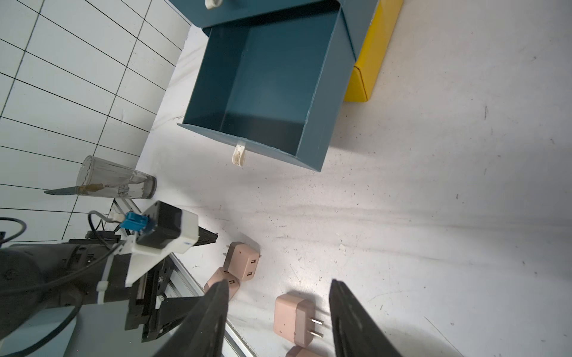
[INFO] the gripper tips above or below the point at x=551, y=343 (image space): above
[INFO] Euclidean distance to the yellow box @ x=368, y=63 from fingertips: 246 millimetres
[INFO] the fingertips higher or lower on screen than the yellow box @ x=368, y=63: lower
